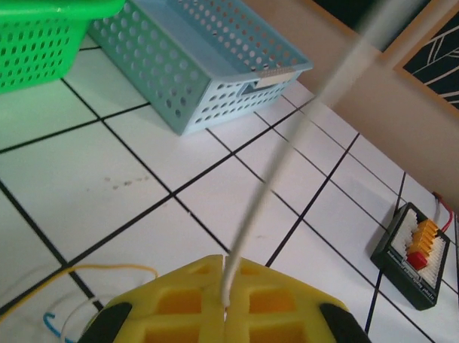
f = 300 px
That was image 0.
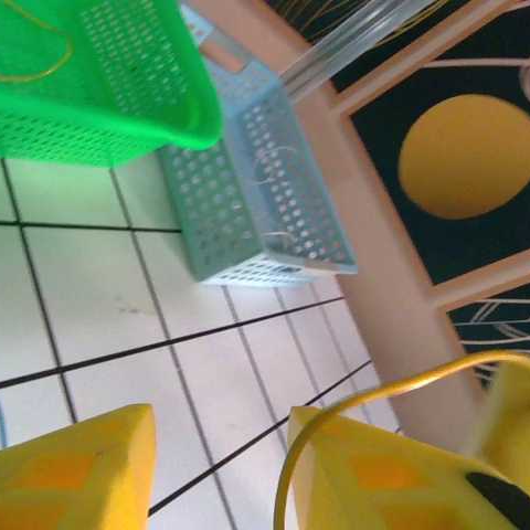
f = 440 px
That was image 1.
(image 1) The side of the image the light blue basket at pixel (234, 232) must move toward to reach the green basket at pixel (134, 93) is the left.
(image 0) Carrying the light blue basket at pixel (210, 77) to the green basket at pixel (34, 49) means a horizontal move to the left in the frame.
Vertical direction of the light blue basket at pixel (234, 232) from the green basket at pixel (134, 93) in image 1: down
